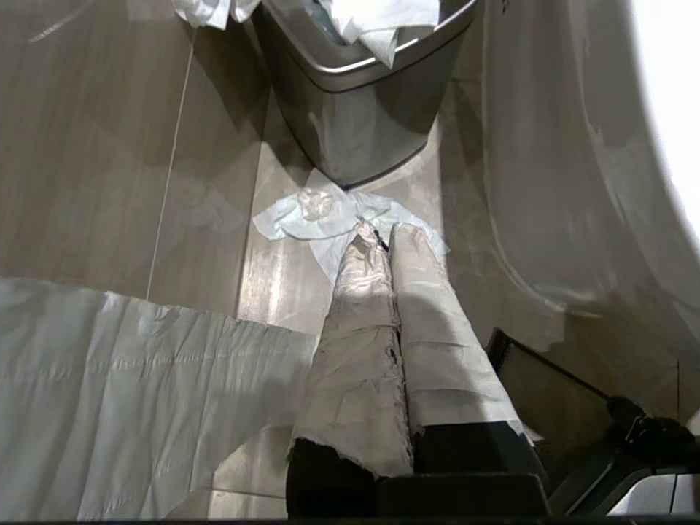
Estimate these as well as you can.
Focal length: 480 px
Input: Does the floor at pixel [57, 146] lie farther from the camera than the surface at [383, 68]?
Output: no
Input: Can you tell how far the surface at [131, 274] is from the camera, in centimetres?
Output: 35.4
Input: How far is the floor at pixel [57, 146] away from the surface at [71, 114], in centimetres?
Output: 2.5
